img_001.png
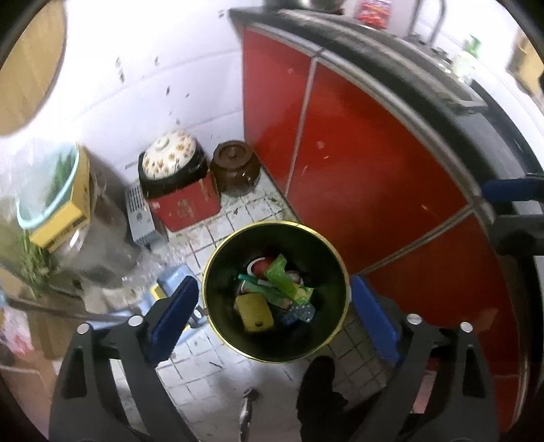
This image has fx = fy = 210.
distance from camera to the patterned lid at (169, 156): 24.4 in
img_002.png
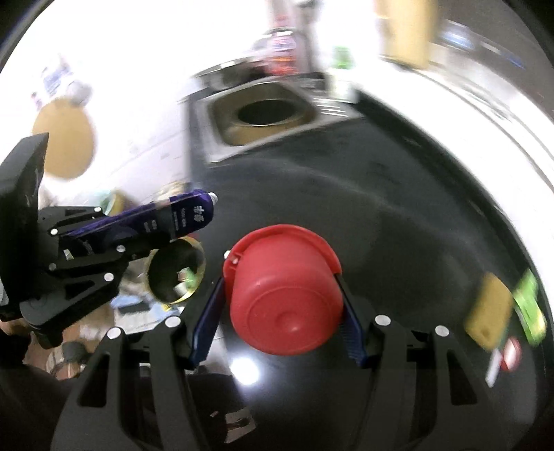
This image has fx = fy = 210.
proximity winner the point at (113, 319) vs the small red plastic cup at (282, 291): The small red plastic cup at (282, 291)
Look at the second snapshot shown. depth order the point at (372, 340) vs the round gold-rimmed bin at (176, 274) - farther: The round gold-rimmed bin at (176, 274)
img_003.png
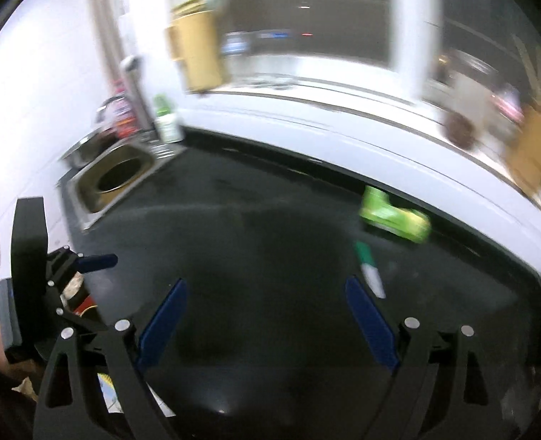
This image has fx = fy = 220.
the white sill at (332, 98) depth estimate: 14.4 in
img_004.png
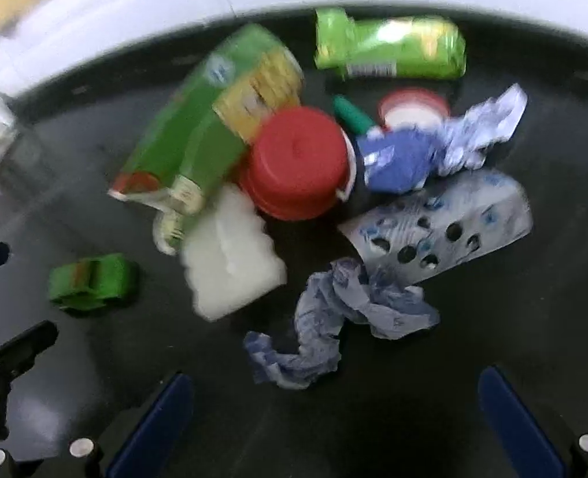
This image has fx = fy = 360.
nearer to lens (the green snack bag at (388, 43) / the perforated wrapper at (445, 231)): The perforated wrapper
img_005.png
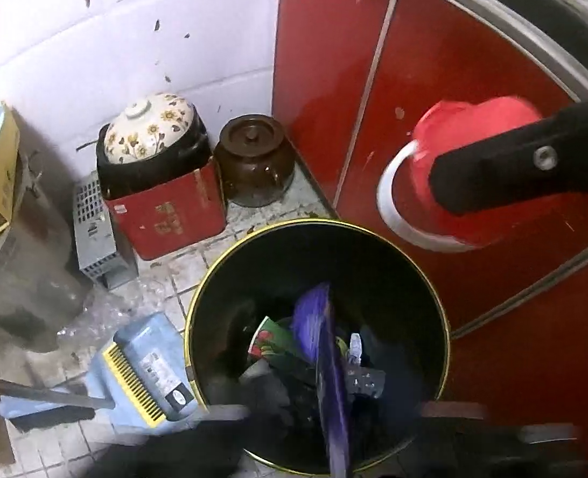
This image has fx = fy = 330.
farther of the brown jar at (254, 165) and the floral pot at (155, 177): The brown jar
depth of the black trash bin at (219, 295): 13.1 in
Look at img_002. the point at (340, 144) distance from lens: 16.7 in
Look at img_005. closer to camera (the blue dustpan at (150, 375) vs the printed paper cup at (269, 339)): The printed paper cup
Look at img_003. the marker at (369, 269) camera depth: 12.5 in
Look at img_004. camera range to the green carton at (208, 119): 6.9 in
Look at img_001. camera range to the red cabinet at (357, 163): 15.4 in
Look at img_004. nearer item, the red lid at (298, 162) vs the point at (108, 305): The red lid at (298, 162)
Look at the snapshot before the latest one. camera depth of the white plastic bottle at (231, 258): 7.4 in
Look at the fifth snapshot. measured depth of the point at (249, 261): 13.7 in
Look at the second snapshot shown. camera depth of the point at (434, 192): 12.7 in
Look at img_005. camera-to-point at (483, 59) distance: 10.8 in
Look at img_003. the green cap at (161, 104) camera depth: 23.1 in
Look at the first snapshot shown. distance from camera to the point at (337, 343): 27.6 in
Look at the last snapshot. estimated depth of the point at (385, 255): 13.2 in
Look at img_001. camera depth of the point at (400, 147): 10.8 in
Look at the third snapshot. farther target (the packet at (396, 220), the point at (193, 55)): The point at (193, 55)
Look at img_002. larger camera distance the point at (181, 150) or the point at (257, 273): The point at (181, 150)
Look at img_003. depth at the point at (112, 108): 28.0 in
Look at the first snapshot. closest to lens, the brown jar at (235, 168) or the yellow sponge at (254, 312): The yellow sponge
